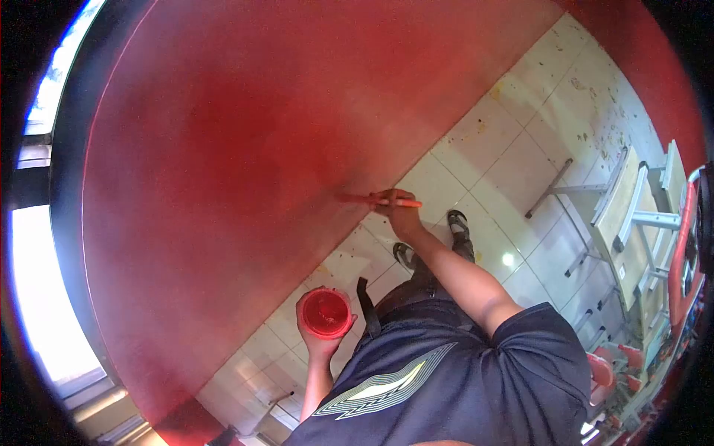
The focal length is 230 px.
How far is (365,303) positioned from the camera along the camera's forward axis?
1.710ft

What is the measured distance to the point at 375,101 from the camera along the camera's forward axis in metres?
0.966

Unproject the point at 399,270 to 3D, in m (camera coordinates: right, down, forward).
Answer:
(0.209, 0.300, 1.364)

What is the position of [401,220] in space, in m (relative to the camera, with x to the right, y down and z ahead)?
(0.071, -0.002, 0.458)

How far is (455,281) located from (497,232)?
1010 millimetres

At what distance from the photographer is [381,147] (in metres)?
1.104

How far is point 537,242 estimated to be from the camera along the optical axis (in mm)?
1145

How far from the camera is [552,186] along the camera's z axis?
42.80 inches

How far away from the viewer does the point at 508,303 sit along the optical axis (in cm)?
33.4

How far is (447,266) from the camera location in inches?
16.63

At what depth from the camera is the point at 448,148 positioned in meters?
1.245

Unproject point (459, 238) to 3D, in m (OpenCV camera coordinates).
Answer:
(0.546, 0.099, 1.253)

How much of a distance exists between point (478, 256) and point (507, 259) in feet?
0.683

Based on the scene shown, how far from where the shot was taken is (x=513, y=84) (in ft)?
3.615

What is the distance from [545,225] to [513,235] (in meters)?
0.256
